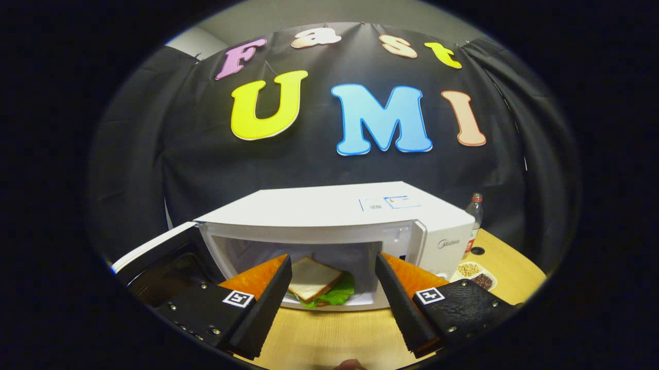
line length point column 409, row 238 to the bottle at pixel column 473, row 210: 0.331 m.
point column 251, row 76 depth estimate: 0.481 m.
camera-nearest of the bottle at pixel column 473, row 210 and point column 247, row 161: The bottle at pixel column 473, row 210.
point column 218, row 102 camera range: 0.492 m.
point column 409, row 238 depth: 0.179 m.
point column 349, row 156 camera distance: 0.506 m.
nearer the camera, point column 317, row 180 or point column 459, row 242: Point column 459, row 242.
